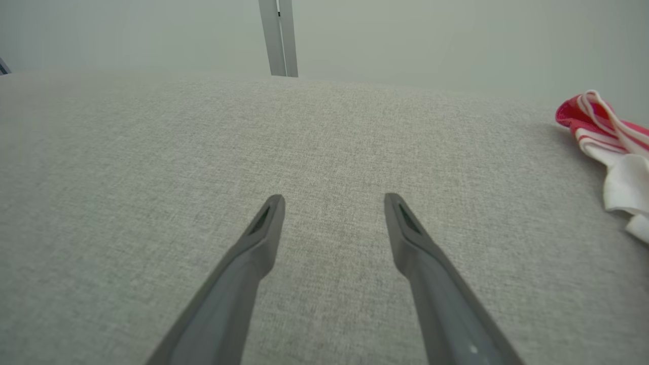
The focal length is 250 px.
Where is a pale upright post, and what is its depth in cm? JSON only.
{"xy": [278, 35], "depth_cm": 58.2}
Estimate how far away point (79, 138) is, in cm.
19.5
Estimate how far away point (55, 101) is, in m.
0.255
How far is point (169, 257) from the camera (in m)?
0.116
